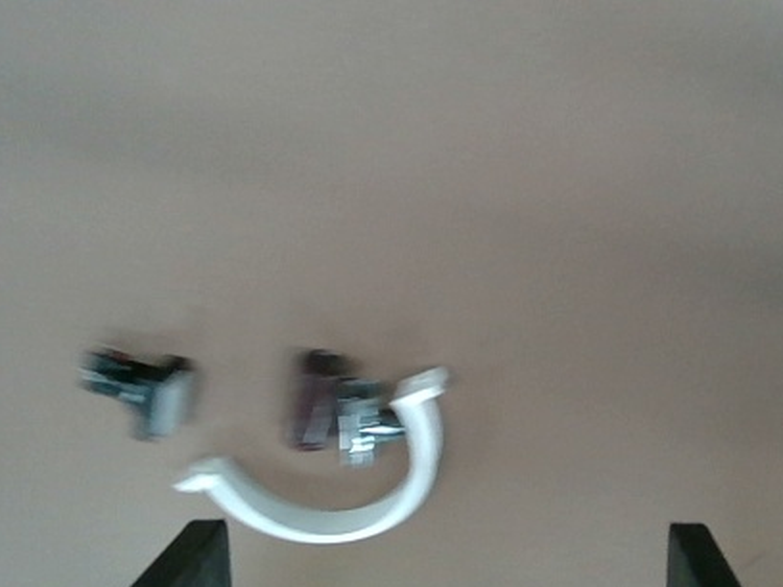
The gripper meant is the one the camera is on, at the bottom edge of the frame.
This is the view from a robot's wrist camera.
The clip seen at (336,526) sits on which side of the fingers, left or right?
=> left
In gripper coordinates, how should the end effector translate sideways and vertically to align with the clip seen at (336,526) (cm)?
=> 10.2 to the left, then 14.0 down
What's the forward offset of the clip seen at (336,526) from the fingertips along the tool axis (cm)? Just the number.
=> 34.5
